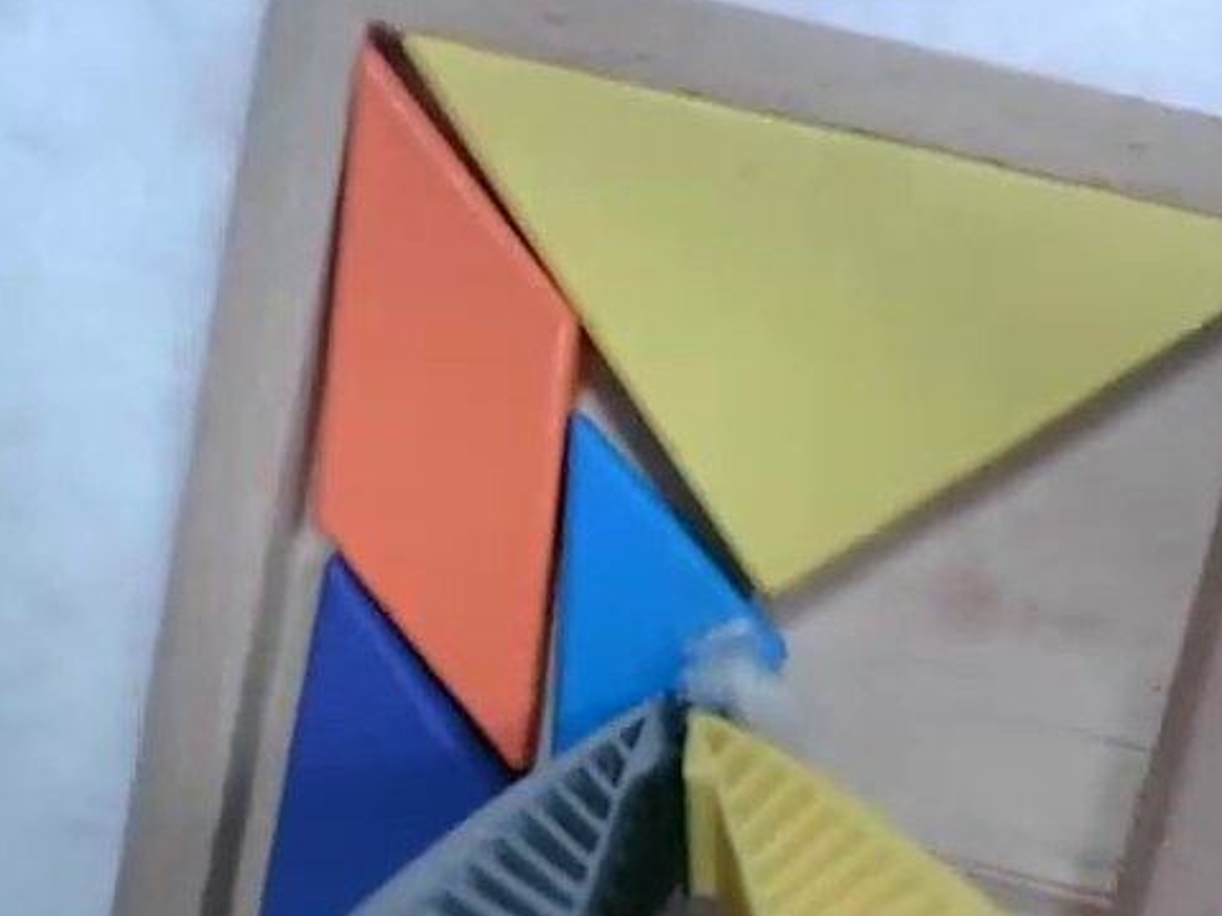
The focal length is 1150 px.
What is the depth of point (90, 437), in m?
0.13
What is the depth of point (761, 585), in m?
0.12
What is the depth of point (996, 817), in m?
0.13
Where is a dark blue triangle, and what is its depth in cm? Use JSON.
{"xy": [391, 764], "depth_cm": 12.4}
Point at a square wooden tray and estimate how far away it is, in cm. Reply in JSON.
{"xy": [1100, 598], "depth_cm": 12.9}
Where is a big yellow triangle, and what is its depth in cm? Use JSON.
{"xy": [835, 315], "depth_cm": 11.9}
